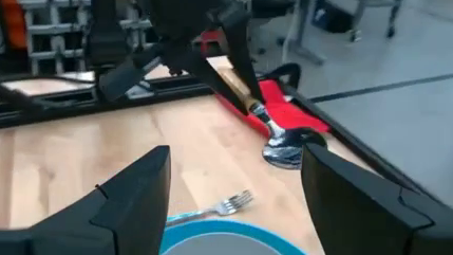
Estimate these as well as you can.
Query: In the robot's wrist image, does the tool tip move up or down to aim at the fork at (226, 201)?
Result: down
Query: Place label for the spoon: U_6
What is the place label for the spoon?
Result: U_6
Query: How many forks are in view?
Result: There is one fork.
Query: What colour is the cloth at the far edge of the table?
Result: Red
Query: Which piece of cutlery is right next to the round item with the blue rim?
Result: The fork
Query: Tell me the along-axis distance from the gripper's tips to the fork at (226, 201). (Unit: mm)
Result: 295
